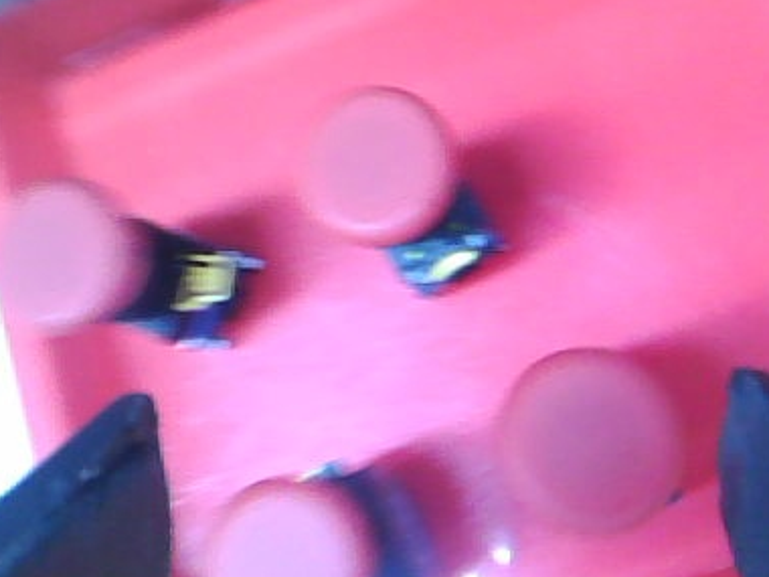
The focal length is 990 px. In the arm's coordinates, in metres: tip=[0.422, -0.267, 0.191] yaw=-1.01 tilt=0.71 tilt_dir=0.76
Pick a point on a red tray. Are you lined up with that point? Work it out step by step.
Red tray: at (751, 57)
Where the gripper would land if lowered vertically: (534, 491)
Offset right in the picture: about 0.063 m
Offset up in the picture: about 0.122 m
Picture right, in the arm's axes = (cos(yaw), sin(yaw)) = (cos(-1.01), sin(-1.01)) = (0.532, -0.847)
Picture up, in the arm's axes = (-sin(yaw), cos(yaw)) = (0.847, 0.532)
Move = offset right * picture right + offset up * picture up = 0.063 * (0.532, -0.847) + 0.122 * (0.847, 0.532) = (0.137, 0.012) m
Target = tip + move = (0.422, -0.267) + (0.137, 0.012) = (0.559, -0.255) m
Distance to move = sqrt(0.137^2 + 0.012^2) = 0.138 m
Lined up (within 0.02 m)? 0.138 >= 0.02, so no
